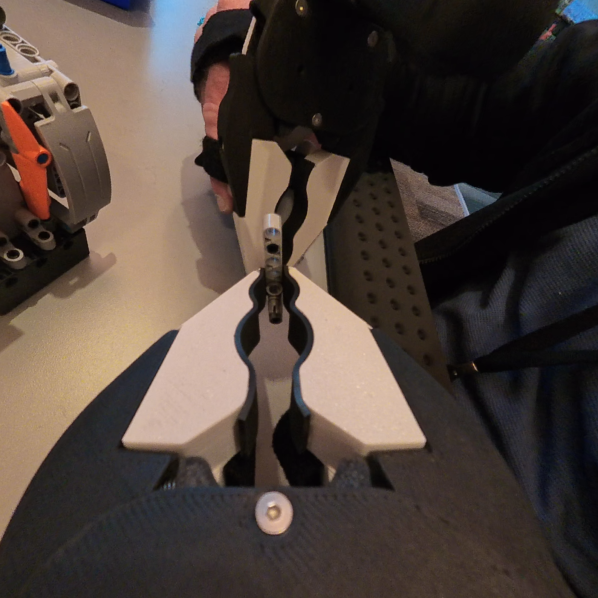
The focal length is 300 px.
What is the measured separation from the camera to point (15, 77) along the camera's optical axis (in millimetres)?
104

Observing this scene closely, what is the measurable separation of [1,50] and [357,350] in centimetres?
15.4

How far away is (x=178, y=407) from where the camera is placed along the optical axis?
68 mm

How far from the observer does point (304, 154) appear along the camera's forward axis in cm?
18.6

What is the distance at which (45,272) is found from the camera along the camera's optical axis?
0.153 metres

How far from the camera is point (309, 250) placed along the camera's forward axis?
0.272 meters

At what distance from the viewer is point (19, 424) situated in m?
0.130

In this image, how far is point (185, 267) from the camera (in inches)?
8.16

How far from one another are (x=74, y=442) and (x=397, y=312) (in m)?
0.233

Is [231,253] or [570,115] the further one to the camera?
[570,115]

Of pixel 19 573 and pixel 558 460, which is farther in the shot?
pixel 558 460

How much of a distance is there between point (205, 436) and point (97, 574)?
0.026m

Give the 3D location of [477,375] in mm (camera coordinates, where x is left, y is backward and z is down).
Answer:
(-143, -257, 62)

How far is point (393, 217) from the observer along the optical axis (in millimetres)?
320

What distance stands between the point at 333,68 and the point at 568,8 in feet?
14.173

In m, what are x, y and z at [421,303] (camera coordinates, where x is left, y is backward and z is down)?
(-0.105, -0.273, 0.004)

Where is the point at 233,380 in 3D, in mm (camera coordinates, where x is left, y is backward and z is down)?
(17, -76, 21)

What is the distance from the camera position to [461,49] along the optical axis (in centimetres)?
8.3

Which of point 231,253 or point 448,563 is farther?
point 231,253

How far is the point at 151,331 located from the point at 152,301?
0.067 feet

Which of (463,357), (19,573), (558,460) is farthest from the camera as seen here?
(463,357)

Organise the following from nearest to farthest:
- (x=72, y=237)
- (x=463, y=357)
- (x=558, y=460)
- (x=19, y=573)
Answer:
(x=19, y=573), (x=72, y=237), (x=558, y=460), (x=463, y=357)

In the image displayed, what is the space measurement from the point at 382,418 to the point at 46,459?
0.231 feet
